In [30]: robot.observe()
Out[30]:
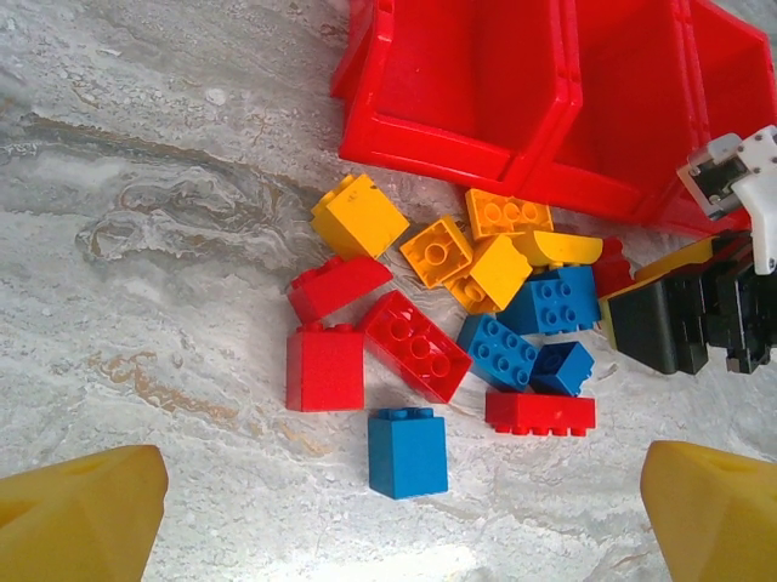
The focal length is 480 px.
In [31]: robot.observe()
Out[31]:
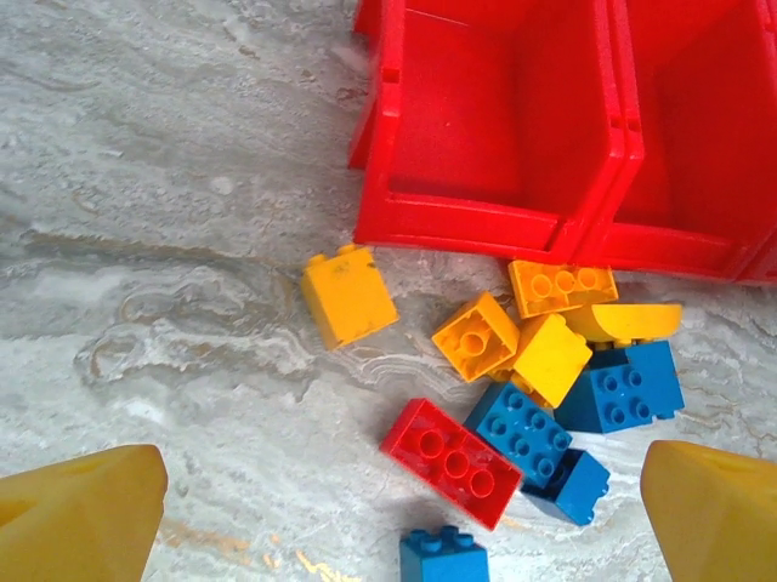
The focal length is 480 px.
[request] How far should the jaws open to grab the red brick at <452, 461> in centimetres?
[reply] 3.2
